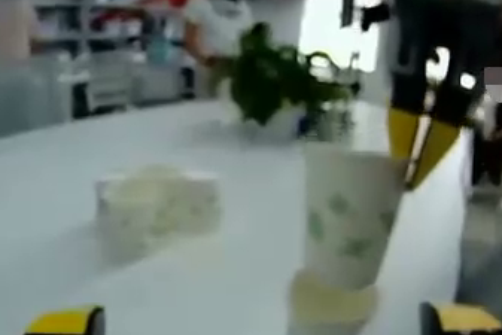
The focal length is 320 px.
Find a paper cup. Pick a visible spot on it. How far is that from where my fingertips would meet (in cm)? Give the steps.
Where the fingertips would meet: pixel (248, 296), depth: about 12.4 cm
Paper cup: pixel (350, 213), depth: about 17.6 cm
Forward = object depth - fingertip depth = 17.6 - 12.4 = 5.2 cm
Right of the fingertips: about 5.8 cm
Down from the fingertips: about -2.8 cm
Straight-line distance = sqrt(forward^2 + right^2 + down^2) = sqrt(5.2^2 + 5.8^2 + (-2.8)^2) = 8.3 cm
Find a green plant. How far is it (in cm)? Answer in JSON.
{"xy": [274, 79], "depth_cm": 79.3}
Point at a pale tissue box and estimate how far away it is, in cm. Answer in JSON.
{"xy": [158, 210], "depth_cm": 41.2}
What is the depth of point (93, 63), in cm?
250.1
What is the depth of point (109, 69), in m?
2.60
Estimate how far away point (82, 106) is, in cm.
260.3
